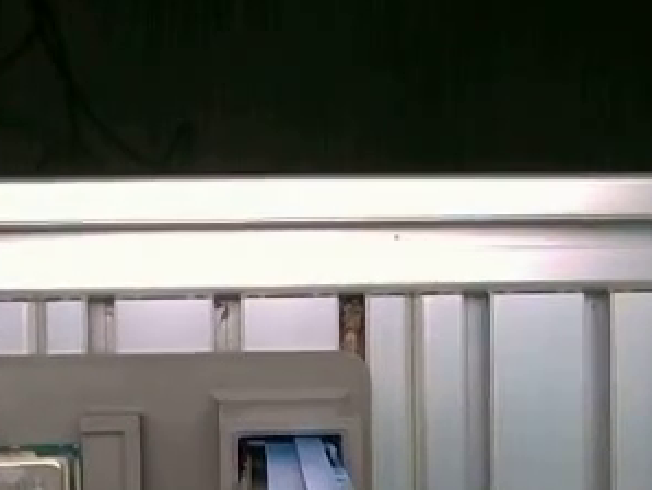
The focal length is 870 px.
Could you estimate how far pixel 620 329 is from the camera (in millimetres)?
287

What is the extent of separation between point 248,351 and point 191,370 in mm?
19

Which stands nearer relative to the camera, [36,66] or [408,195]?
[408,195]

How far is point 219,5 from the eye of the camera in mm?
1100

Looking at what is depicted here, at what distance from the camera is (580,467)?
0.284m

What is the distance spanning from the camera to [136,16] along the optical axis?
109.0 centimetres

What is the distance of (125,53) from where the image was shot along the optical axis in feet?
3.568

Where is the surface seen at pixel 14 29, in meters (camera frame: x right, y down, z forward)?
(-0.394, -0.272, 1.078)

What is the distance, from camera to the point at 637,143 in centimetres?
115.2

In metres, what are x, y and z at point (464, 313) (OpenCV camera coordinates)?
(0.044, 0.022, 0.282)

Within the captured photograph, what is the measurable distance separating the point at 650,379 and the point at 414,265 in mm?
86

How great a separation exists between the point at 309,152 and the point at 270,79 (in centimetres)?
10.4

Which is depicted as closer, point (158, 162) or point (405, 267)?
point (405, 267)

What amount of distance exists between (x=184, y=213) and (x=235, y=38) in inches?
34.17

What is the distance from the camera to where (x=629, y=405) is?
0.939 feet

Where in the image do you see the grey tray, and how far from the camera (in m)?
(1,394), 0.255 m

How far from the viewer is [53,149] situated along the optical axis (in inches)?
42.34

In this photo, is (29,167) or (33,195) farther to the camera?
(29,167)
